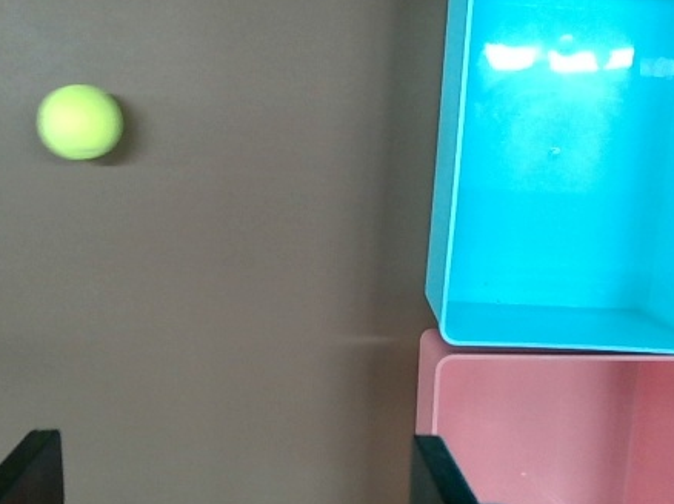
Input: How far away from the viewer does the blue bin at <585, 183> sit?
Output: 588 mm
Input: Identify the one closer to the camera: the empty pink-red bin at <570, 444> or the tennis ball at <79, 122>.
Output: The tennis ball
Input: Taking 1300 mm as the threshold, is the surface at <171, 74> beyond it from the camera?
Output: No
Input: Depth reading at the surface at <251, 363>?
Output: 593 mm
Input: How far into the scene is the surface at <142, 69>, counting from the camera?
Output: 535 mm
